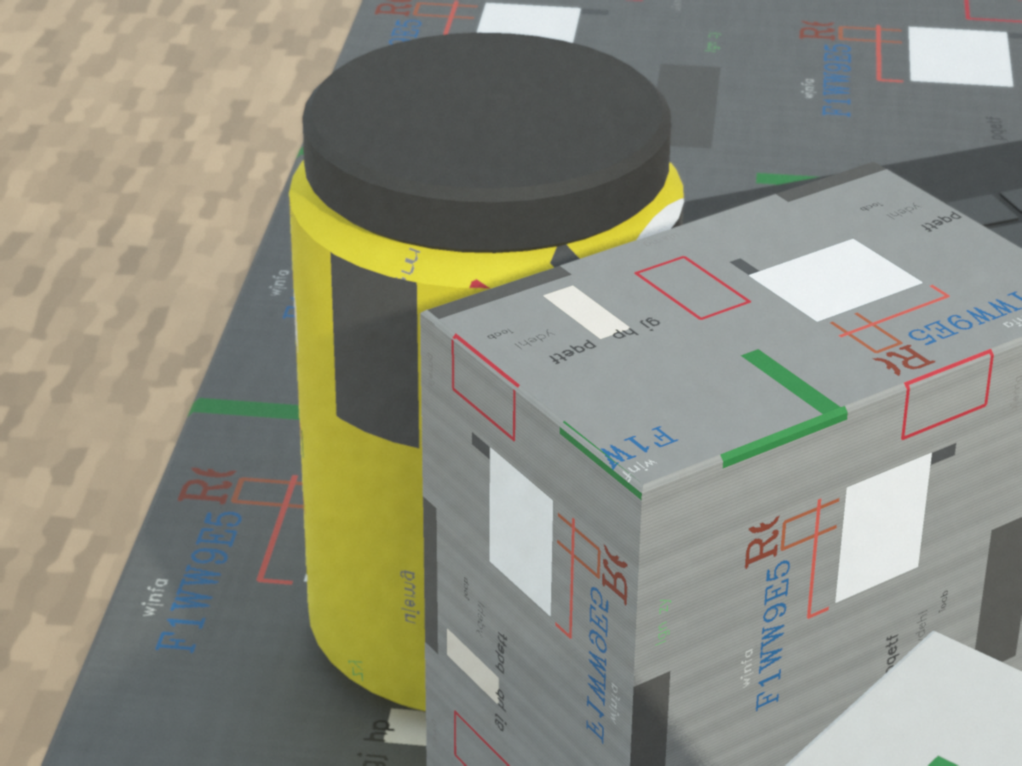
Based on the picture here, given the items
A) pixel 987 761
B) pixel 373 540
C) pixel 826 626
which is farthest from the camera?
pixel 373 540

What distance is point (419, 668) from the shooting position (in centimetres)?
55.4

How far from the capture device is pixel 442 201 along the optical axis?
19.37 inches

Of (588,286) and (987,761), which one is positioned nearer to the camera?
(987,761)

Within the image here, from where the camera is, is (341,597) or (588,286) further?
(341,597)

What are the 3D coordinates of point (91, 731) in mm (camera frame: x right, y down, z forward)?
(-96, 80, 563)

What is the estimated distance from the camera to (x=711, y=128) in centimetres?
82.3

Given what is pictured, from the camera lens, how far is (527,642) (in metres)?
0.400

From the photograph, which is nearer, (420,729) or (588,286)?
(588,286)

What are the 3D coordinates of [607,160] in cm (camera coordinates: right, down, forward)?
(2.0, -4.5, 50.2)

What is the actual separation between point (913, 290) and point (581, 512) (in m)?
0.072

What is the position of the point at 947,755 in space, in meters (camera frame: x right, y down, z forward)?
(0.045, 0.038, 0.252)

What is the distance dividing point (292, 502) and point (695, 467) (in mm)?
292

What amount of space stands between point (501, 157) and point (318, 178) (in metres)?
0.040

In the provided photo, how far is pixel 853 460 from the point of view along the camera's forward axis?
1.247ft

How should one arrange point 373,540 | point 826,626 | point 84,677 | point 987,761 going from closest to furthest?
point 987,761
point 826,626
point 373,540
point 84,677

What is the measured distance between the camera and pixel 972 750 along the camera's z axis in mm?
253

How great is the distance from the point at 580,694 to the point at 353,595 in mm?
171

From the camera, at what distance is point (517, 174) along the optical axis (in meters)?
0.497

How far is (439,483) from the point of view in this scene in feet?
1.345

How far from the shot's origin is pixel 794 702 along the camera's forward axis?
40.1 centimetres

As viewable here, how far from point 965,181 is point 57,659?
1.440 m

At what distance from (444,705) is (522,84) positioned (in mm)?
156
